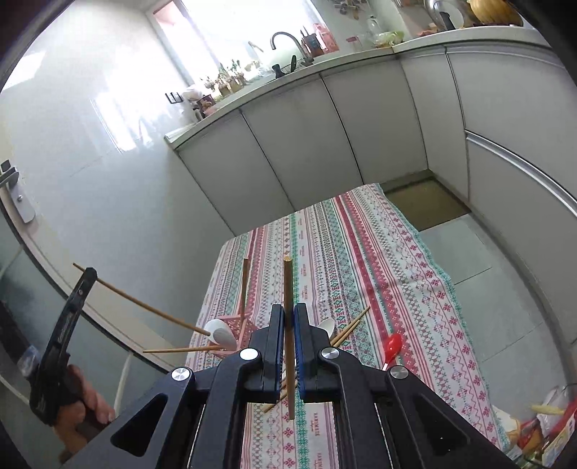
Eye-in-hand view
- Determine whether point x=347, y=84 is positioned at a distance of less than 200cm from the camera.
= Yes
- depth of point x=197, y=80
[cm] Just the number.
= 117.1
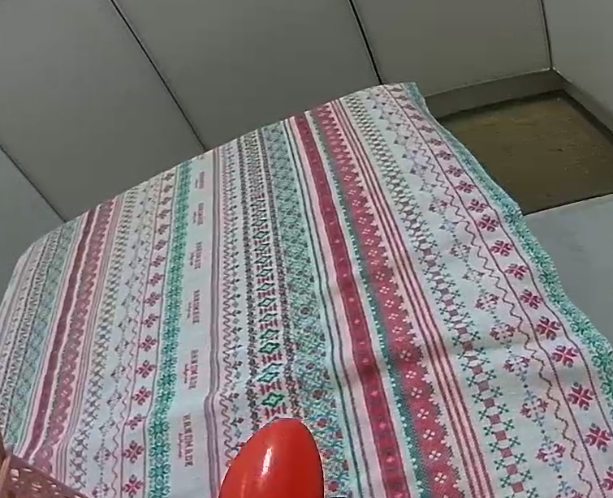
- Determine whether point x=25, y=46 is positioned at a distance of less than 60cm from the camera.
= No
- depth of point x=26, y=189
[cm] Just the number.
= 104.5
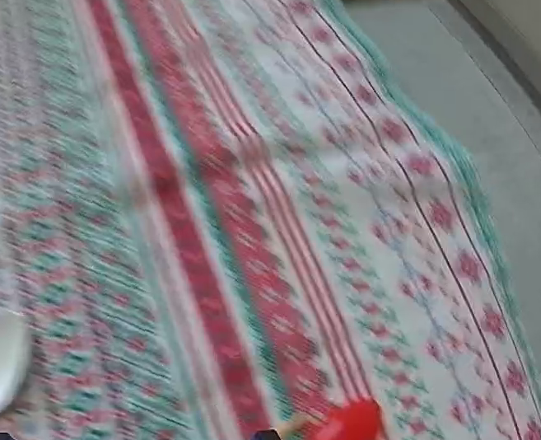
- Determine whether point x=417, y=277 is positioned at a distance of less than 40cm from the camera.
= Yes
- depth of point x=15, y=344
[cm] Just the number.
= 19.8
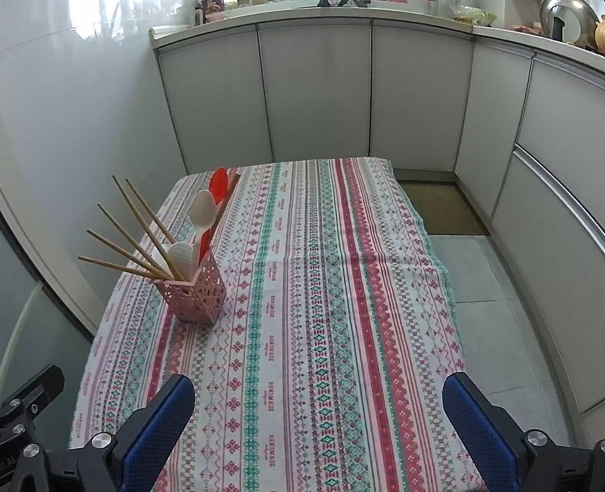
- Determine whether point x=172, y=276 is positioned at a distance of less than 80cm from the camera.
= Yes
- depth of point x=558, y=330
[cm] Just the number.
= 55.2
